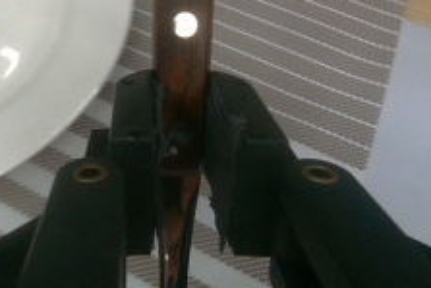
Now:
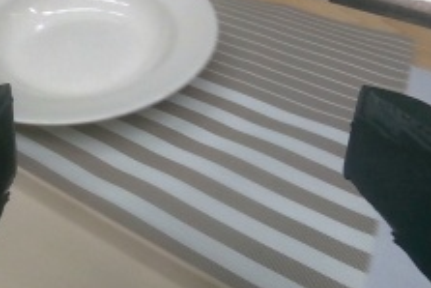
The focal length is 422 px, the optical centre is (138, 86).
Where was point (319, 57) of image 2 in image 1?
[281, 13]
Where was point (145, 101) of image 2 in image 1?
[11, 162]
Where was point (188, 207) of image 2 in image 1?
out of view
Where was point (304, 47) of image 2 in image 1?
out of view
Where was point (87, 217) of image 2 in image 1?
out of view
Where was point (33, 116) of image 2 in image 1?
out of view
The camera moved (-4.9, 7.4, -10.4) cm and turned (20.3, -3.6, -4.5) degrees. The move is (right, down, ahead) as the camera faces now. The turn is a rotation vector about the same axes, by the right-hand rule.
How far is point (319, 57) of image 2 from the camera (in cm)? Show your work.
Same point in image 1: (281, 13)
Lens distortion: small
With the camera's turn undone = (281, 13) rotated by (-20.3, 3.6, 4.5) degrees = (312, 177)
Shift in y = 177 - 57 = 120 px
Pixels from centre = 177 - 86 = 91 px
Depth = (focal length * move down - pixels from centre * move ahead) / shift = (422 * 7.4 - 91 * (-10.4)) / 120 = (3122.8 - (-946.4)) / 120 = 4069.2 / 120 = 33.9 cm
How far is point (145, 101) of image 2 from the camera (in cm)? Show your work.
Same point in image 1: (11, 162)
Lens distortion: small
With the camera's turn undone = (11, 162) rotated by (-20.3, 3.6, 4.5) degrees = (12, 320)
Shift in y = 320 - 101 = 219 px
Pixels from centre = 320 - 86 = 234 px
Depth = (focal length * move down - pixels from centre * move ahead) / shift = (422 * 7.4 - 234 * (-10.4)) / 219 = (3122.8 - (-2433.6)) / 219 = 5556.4 / 219 = 25.4 cm
